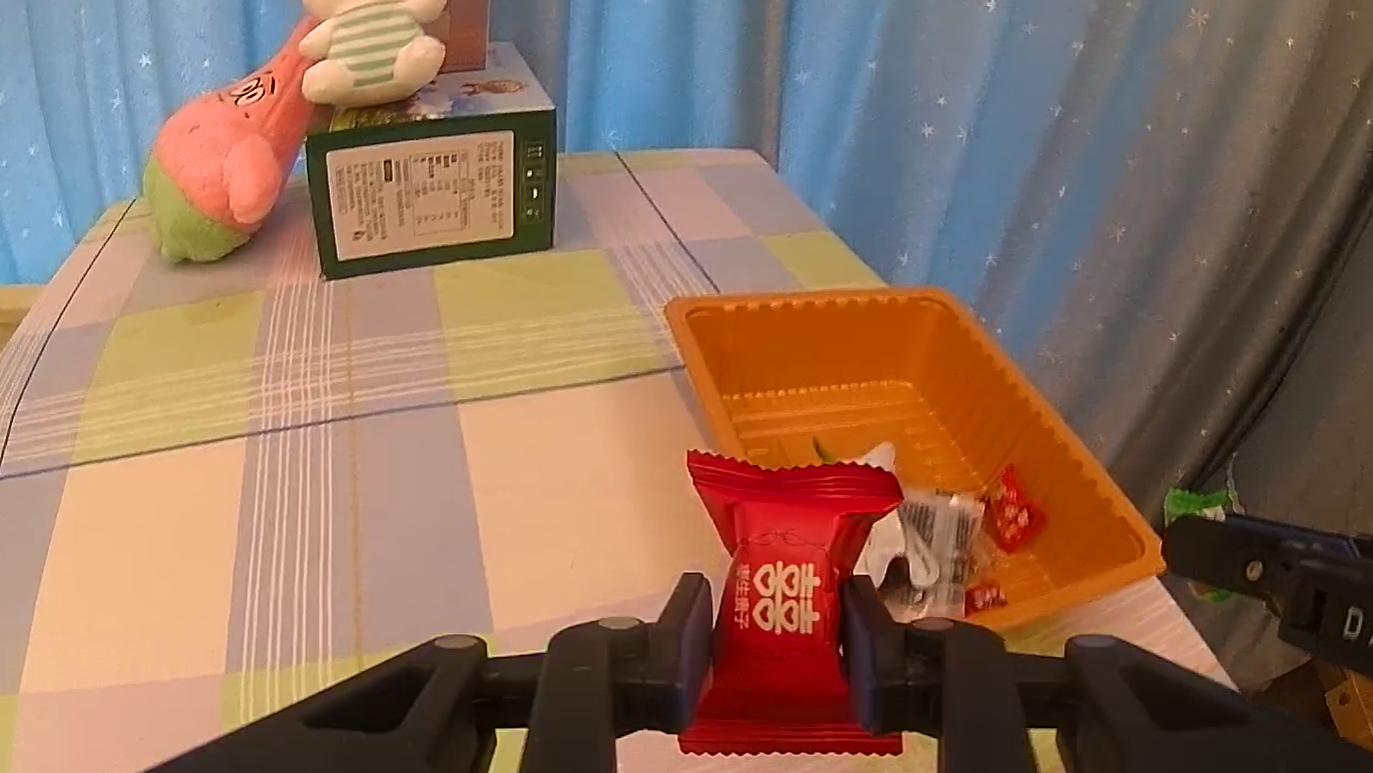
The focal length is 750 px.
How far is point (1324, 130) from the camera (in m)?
0.948
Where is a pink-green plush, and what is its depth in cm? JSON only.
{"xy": [225, 153], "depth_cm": 47.4}
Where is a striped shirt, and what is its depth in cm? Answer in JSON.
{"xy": [369, 36], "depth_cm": 45.8}
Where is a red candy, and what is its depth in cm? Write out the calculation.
Pixel: (796, 528)
Endpoints: (789, 751), (798, 468)
Span in pixels = sqrt((798 - 789)^2 + (751 - 468)^2) = 283 px
Actual span ≈ 5.7 cm
Distance = focal length * actual span / span in pixels = 750 * 5.7 / 283 = 15.1 cm
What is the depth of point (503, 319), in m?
0.533
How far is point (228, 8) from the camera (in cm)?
63.1
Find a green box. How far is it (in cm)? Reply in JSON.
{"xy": [441, 176], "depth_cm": 52.8}
